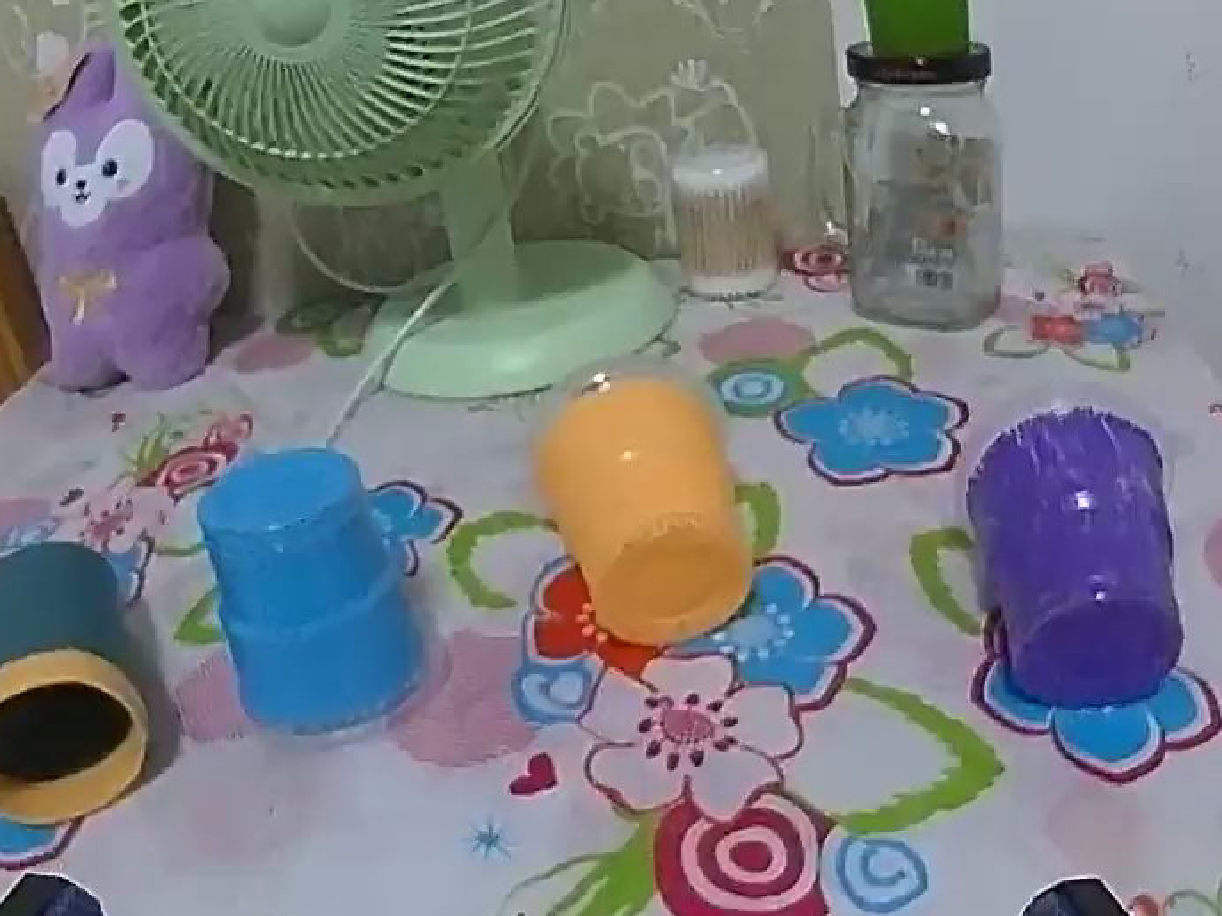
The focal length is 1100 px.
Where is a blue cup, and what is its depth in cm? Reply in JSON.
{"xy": [305, 573], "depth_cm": 32.3}
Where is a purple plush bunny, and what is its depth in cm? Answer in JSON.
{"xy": [127, 260], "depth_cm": 60.0}
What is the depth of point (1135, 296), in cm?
53.4
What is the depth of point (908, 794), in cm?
29.4
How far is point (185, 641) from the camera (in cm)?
41.5
